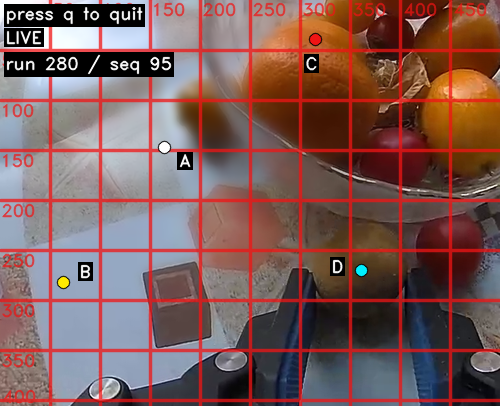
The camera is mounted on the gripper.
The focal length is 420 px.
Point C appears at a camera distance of 9.9 cm.
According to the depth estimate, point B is 13.9 cm from the camera.
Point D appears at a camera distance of 10.9 cm.
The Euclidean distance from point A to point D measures 8.7 cm.
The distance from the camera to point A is 15.7 cm.
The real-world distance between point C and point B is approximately 11.5 cm.
